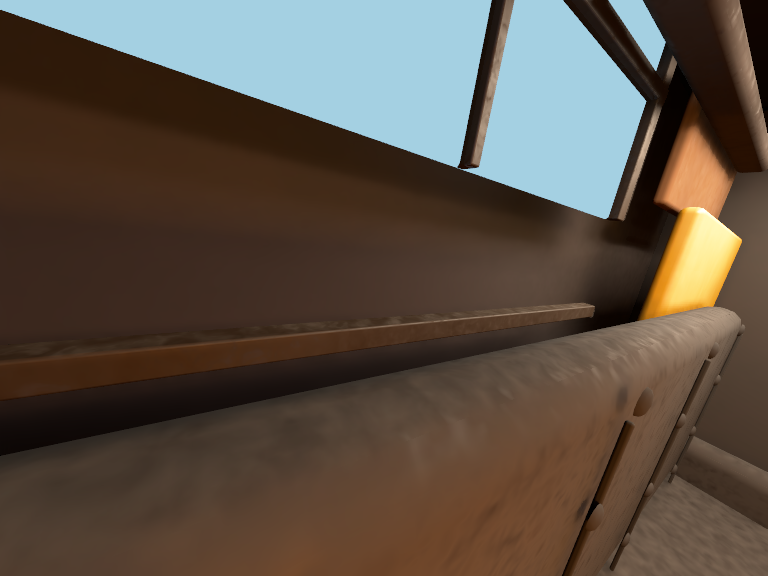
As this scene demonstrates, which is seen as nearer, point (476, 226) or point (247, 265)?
point (247, 265)

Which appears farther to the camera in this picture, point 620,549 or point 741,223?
point 741,223

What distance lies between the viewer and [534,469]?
0.326 m

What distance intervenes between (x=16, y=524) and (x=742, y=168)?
8.676ft

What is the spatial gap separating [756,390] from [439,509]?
2.685 m

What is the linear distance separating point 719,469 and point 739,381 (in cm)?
59.3

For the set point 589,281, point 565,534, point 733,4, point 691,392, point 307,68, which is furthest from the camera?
point 589,281

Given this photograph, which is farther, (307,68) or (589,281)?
(589,281)

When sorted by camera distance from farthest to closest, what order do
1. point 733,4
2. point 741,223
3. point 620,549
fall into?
point 741,223, point 620,549, point 733,4

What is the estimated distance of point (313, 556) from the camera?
0.176 metres

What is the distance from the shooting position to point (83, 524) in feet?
0.480

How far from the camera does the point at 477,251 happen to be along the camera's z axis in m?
0.981

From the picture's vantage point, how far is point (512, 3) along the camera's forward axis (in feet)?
1.693

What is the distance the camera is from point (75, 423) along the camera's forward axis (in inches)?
20.11

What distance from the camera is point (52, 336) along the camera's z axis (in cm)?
46.3

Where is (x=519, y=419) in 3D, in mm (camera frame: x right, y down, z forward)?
(161, 156, 323)

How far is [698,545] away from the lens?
1.260 meters

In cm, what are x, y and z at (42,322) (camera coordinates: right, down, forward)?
(-56.9, 5.7, 45.2)

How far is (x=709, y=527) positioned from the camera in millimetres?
1358

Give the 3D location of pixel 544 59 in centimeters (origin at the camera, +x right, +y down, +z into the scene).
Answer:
(38.1, -54.3, 64.5)

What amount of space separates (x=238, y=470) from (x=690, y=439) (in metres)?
2.374

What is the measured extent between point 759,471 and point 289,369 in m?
2.505

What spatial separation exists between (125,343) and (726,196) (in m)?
2.817
